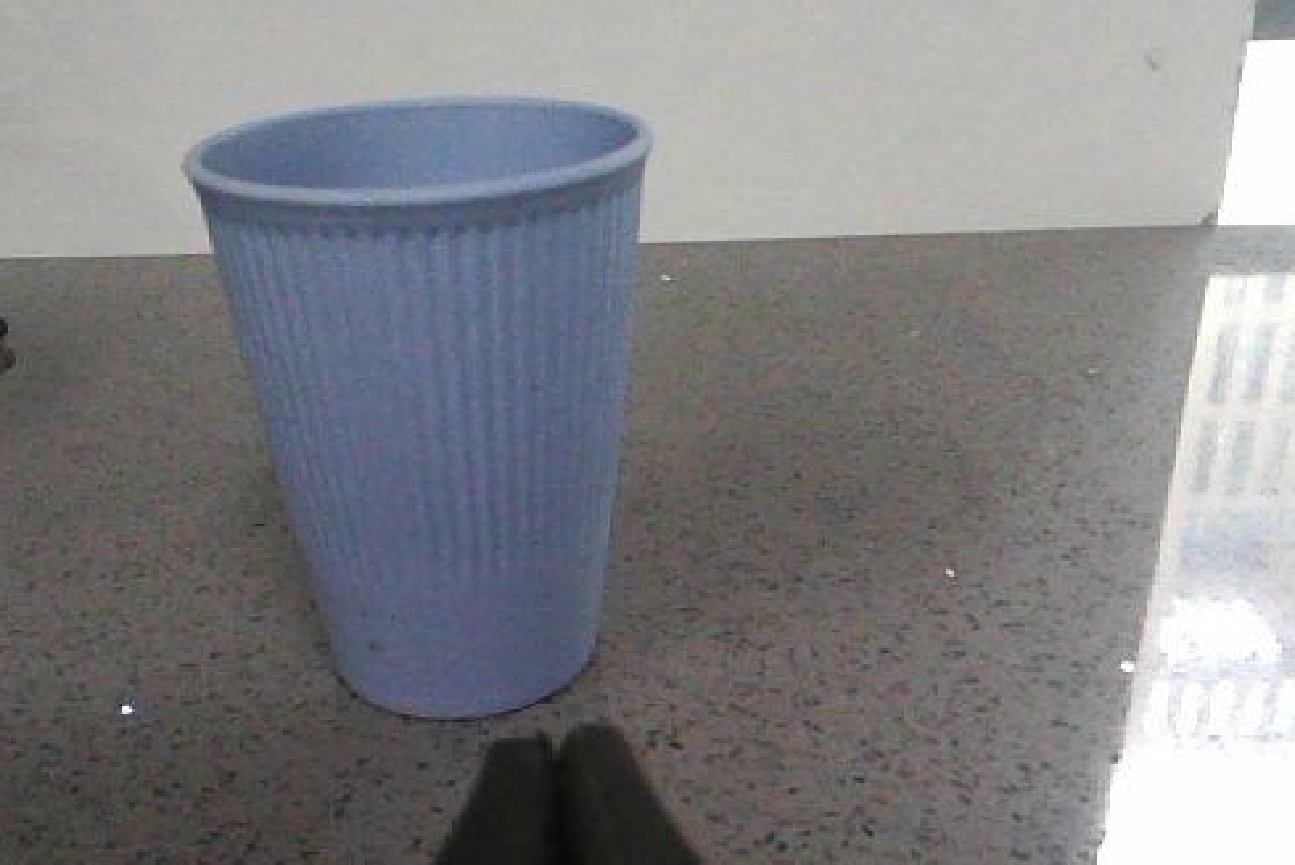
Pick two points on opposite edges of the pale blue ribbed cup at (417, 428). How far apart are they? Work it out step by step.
Real span ≈ 12.5 cm
Edge pixels: (417, 101), (417, 715)
Span in pixels = 715 - 101 = 614 px
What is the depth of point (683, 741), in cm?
24.7
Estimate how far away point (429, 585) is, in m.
0.237
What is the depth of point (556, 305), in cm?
21.5
